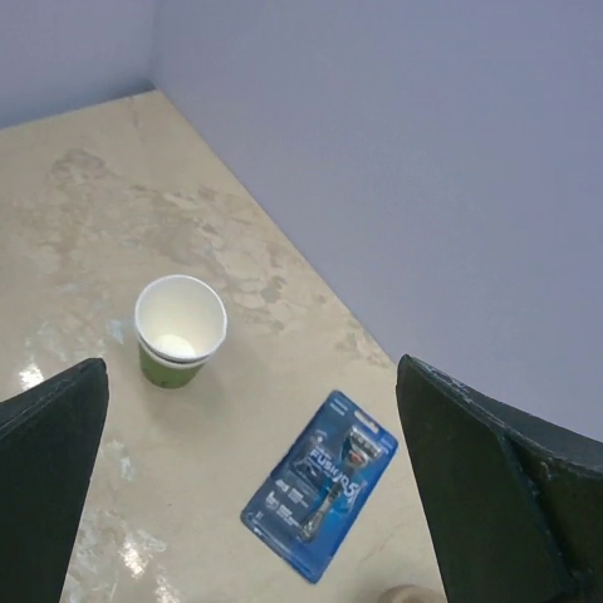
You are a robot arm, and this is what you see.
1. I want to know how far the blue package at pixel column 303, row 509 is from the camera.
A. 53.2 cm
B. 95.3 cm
A. 53.2 cm
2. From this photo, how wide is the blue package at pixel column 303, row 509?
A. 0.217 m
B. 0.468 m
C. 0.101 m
C. 0.101 m
